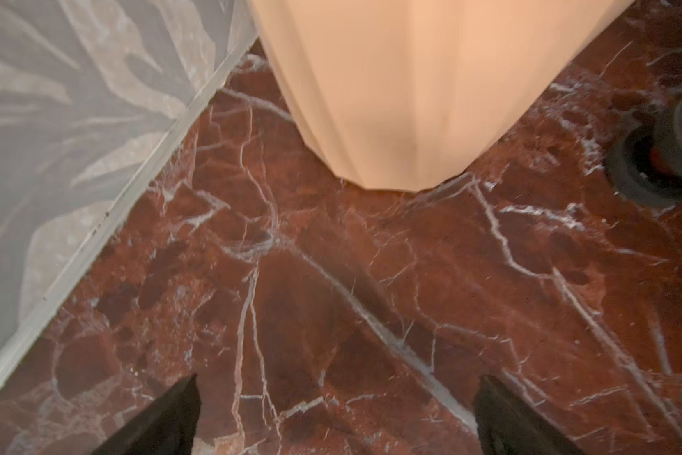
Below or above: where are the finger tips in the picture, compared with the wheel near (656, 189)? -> below
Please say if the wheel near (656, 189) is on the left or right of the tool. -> right
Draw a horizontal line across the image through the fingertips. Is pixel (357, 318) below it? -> no
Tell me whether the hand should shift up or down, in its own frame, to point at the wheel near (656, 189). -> up
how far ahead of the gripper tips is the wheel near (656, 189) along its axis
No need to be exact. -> ~11 centimetres
